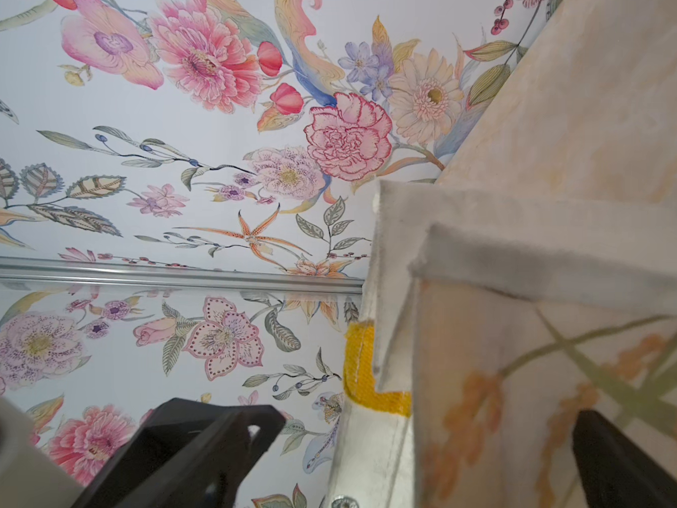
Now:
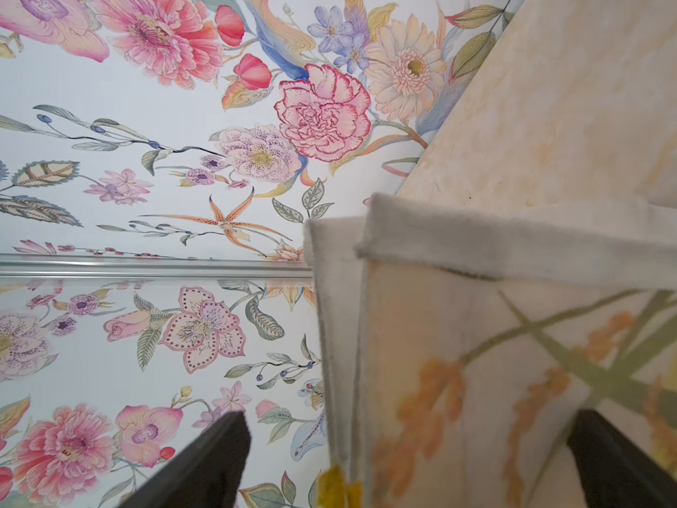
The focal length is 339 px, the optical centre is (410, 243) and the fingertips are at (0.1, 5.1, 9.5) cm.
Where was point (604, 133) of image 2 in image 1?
[611, 158]
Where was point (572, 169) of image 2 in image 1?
[581, 191]
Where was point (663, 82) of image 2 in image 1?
[664, 113]
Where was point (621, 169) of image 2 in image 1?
[627, 192]
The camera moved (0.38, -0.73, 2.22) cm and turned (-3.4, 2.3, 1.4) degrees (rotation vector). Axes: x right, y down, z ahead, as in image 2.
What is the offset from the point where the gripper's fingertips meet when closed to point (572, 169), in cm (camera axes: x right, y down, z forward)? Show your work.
Match in image 1: (581, 191)
Lens distortion: small
Corrected for the turn = (581, 191) rotated by (3.4, -2.3, -1.4) degrees = (565, 167)
Shift in x = 565 - 572 = -7 px, too small to triangulate
Depth ≈ 29.0 cm
Right of the camera ≈ 13.9 cm
Down from the camera ≈ -5.9 cm
From the fingertips = (right, down, depth) - fingertips = (13.9, -5.9, 29.0) - (0.1, 5.1, 9.5) = (13.8, -11.0, 19.5) cm
If I closed now, would that point be between the fingertips? no
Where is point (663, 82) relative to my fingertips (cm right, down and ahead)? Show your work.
Match in image 1: (664, 113)
Lens distortion: small
Corrected for the turn = (664, 113) rotated by (3.4, -2.3, -1.4) degrees = (646, 87)
Shift in x = 646 - 663 = -17 px
Pixels from centre = 646 - 410 = 236 px
Depth = (focal length * move right - pixels from centre * move ahead) / shift = (339 * 0.38 - 236 * 2.22) / (-17) = (128.82 - 523.92) / (-17) = -395.1 / (-17) = 23.2 cm
Right of the camera ≈ 17.4 cm
Down from the camera ≈ -10.3 cm
From the fingertips = (right, down, depth) - fingertips = (17.4, -10.3, 23.2) - (0.1, 5.1, 9.5) = (17.3, -15.4, 13.7) cm
If I closed now, would that point be between the fingertips? no
